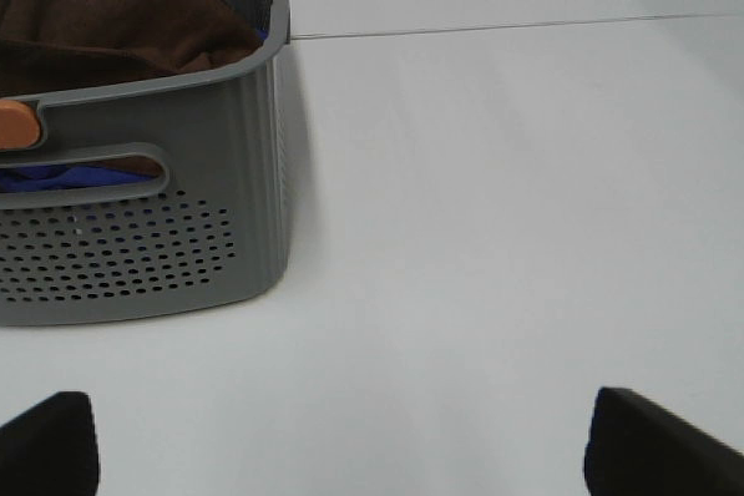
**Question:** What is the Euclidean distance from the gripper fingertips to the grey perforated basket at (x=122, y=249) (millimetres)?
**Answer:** 288 millimetres.

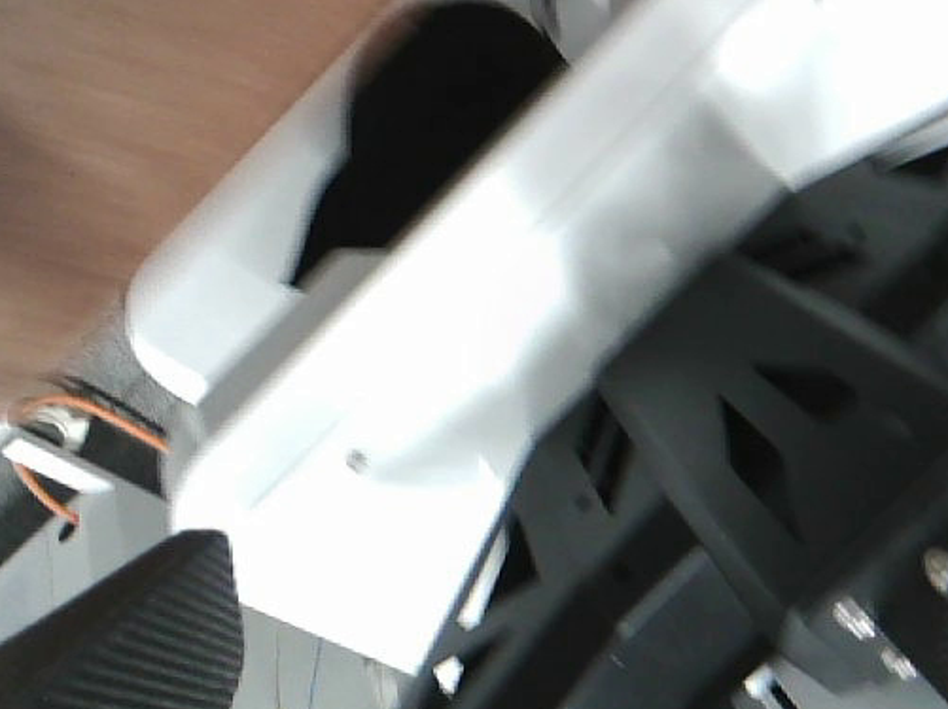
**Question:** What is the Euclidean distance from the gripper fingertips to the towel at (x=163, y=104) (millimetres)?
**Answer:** 100 millimetres.

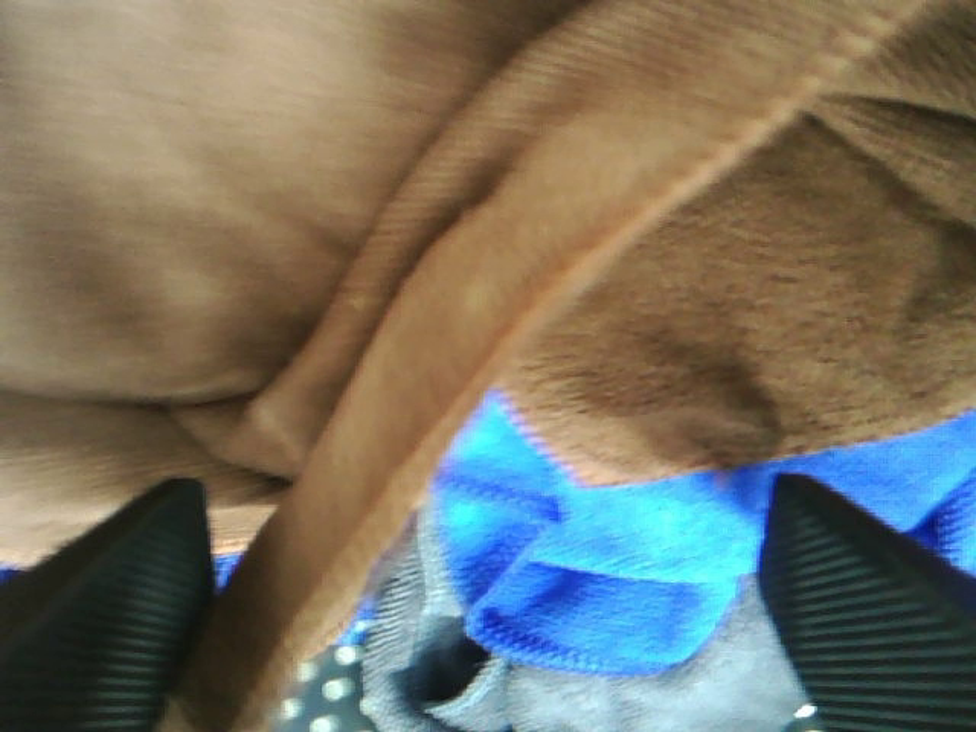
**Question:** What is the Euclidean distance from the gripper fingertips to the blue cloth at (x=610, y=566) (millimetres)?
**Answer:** 44 millimetres.

